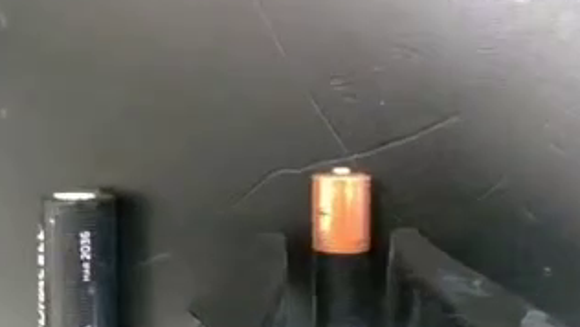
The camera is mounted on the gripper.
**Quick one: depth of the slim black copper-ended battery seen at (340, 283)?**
0.07m.

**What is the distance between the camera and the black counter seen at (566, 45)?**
0.07m.

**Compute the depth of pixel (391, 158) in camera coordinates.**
0.08m.

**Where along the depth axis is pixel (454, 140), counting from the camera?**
0.08m.

